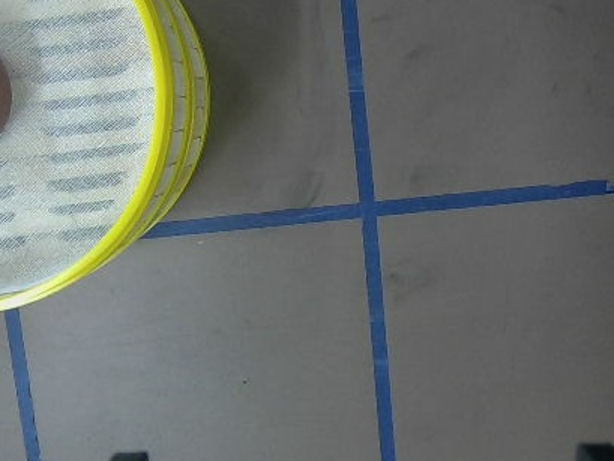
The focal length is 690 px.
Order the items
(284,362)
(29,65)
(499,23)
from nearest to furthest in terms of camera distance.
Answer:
(29,65) < (499,23) < (284,362)

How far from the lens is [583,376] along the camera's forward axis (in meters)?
0.468

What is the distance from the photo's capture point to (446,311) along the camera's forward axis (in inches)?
18.22

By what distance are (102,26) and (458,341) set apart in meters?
0.296

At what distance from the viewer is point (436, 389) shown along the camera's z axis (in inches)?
18.60

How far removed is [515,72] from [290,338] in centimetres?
22.7

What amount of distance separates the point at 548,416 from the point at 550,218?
13.6 centimetres

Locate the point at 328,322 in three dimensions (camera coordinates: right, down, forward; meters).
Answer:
(0.014, 0.061, 0.466)

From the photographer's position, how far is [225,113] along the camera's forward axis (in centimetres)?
44.4

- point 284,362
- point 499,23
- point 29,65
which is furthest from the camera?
point 284,362

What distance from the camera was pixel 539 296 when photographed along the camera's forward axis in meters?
0.459

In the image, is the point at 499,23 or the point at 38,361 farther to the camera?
the point at 38,361

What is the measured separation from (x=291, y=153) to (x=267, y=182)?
0.080 feet

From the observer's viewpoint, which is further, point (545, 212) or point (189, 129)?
point (545, 212)

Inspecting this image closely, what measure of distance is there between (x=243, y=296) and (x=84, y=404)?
0.441 feet

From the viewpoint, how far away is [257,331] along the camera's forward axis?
0.469 metres

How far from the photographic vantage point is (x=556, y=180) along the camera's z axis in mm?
446

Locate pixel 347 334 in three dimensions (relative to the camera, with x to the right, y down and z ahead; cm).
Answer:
(2.7, 6.9, 46.7)

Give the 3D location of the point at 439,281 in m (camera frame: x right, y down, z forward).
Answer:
(0.087, 0.034, 0.459)

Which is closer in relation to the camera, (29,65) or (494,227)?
(29,65)

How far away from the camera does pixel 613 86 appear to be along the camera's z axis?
1.425ft

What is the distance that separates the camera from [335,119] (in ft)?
1.452

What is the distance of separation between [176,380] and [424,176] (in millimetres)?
216
